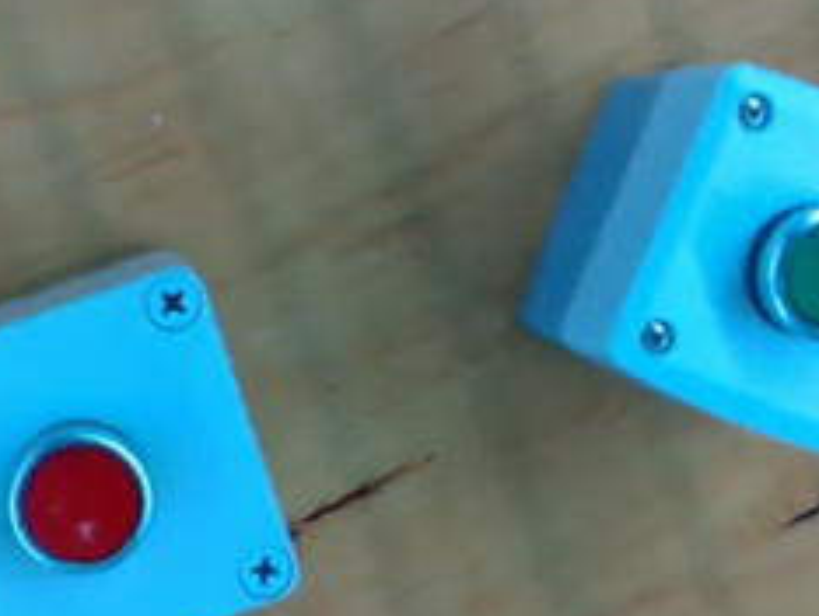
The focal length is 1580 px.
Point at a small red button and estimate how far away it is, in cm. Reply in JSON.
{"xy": [82, 502], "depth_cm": 31.1}
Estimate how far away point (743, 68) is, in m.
0.35
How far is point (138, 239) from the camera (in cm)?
40.5
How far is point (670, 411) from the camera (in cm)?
42.9
